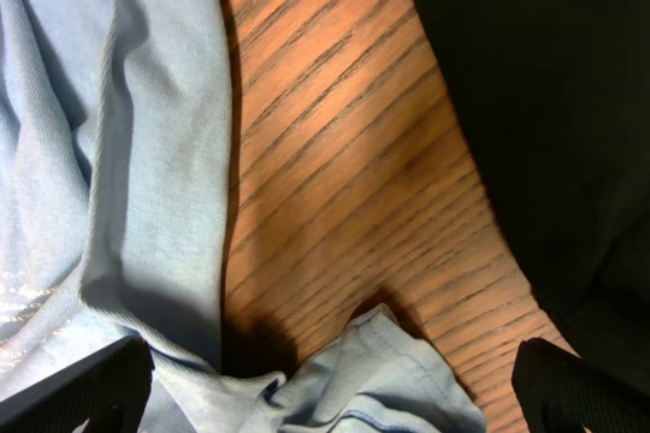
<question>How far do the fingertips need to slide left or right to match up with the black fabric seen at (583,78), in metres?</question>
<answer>right 0.082 m</answer>
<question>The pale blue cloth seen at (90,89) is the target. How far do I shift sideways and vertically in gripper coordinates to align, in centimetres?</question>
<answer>left 9.4 cm and up 5.3 cm</answer>
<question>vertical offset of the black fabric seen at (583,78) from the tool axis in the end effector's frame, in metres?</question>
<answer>up 0.059 m</answer>
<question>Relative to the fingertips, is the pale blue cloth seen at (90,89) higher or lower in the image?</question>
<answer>higher</answer>
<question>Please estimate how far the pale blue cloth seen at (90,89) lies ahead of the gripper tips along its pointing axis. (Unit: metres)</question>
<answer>~0.085 m</answer>
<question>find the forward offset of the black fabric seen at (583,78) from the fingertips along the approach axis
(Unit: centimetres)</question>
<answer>~6.3 cm</answer>
